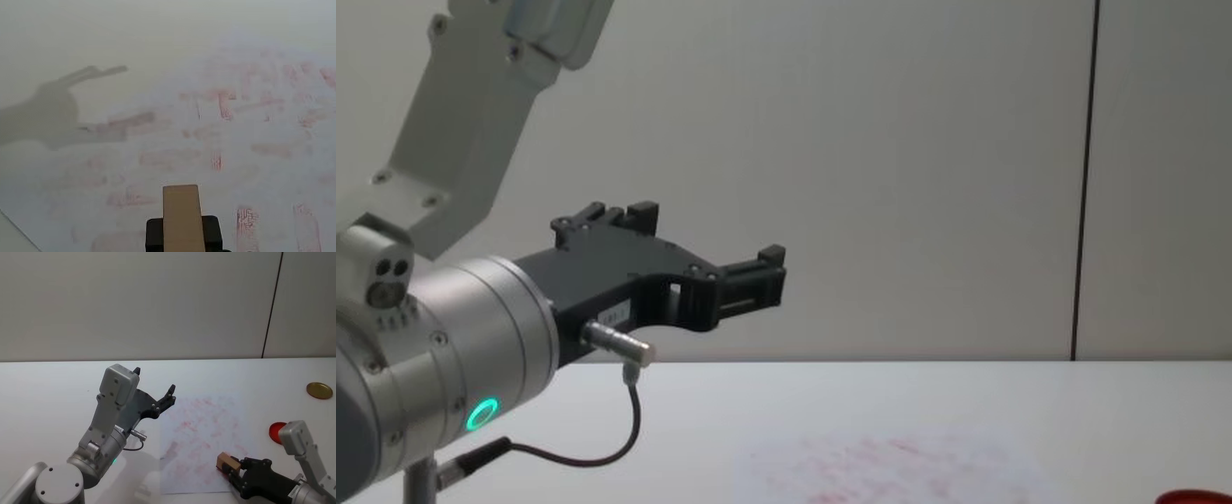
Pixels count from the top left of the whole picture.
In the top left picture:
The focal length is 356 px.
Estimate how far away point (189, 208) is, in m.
0.159
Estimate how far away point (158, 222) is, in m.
0.162
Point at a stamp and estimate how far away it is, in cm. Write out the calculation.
Location: (184, 236)
Edges: (163, 242), (205, 241)
Size in pixels = √((205 − 163)² + (242 − 241)²) = 42 px
Actual size ≈ 1.7 cm
Distance = focal length × actual size / size in pixels = 356 × 1.7 / 42 = 14.4 cm
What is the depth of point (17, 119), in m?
0.282
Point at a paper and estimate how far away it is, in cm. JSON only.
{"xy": [265, 119], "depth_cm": 27.6}
